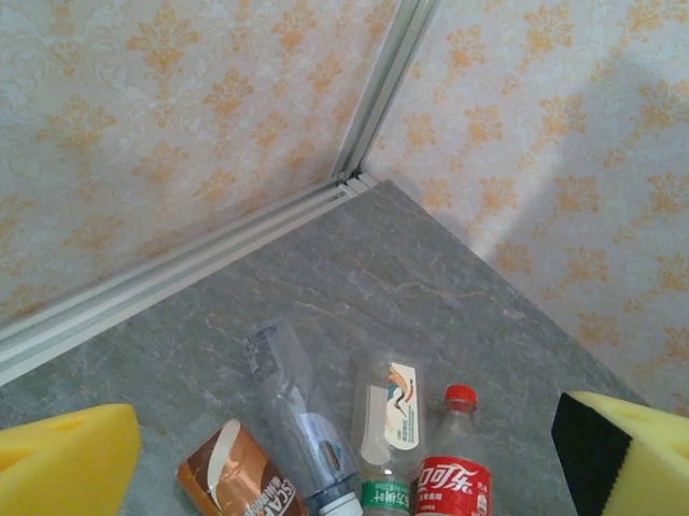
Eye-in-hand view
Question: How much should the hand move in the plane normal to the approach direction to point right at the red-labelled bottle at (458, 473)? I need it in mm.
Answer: Move the gripper 95 millimetres to the right and 242 millimetres down.

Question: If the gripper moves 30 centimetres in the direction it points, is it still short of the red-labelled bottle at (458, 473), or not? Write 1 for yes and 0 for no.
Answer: 0

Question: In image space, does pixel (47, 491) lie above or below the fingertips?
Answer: Pixel (47, 491) appears below the fingertips in the image.

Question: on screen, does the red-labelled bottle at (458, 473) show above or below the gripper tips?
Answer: The red-labelled bottle at (458, 473) appears below the gripper tips in the photo.

